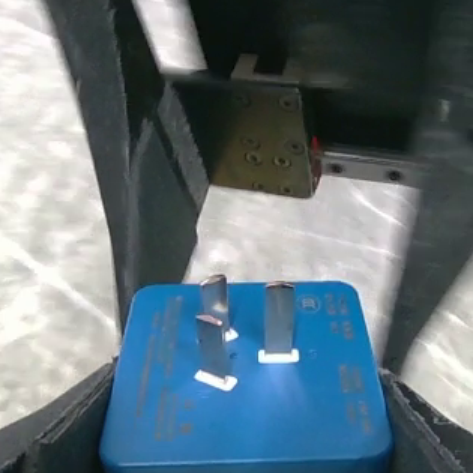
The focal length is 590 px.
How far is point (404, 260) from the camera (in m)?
0.141
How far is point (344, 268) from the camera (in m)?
0.435
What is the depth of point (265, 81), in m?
0.157
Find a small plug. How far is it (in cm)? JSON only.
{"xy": [278, 350], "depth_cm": 13.2}
